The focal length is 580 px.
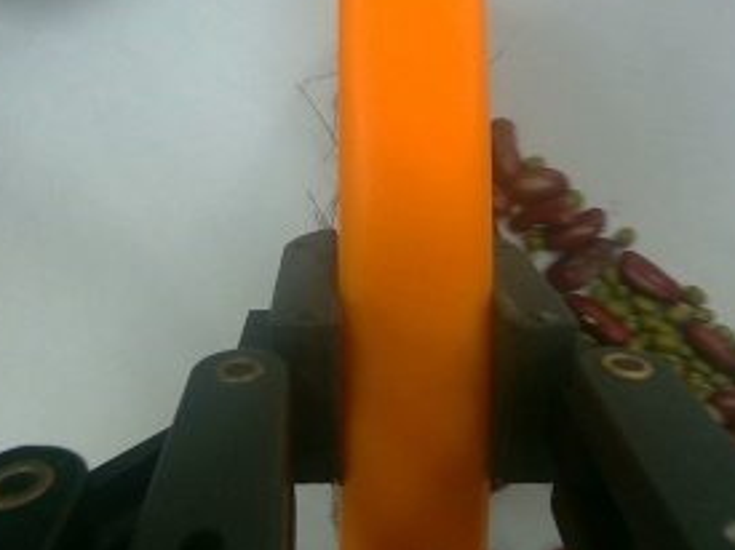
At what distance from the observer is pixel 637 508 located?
0.184ft

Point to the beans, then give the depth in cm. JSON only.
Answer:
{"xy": [642, 327], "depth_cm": 13.3}

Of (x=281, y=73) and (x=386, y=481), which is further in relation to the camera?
(x=281, y=73)

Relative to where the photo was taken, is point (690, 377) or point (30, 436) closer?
point (690, 377)

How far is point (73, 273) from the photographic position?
173 millimetres

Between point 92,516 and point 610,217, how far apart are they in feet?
0.403

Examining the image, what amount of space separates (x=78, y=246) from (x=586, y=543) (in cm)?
16.0

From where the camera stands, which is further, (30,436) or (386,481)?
(30,436)

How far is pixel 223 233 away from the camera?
0.534 ft

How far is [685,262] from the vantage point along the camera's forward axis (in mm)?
133

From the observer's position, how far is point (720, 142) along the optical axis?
13.5 centimetres

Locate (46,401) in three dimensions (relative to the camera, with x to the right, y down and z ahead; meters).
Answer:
(-0.096, 0.038, 0.171)

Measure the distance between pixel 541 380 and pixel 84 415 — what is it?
141 millimetres

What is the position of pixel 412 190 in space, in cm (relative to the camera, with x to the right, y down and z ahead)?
(0.6, -1.2, 8.4)

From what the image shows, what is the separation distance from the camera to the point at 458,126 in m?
0.084

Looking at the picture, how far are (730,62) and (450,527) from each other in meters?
0.124

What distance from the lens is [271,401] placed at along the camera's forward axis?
0.066 m

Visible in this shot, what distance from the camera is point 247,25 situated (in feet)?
0.552
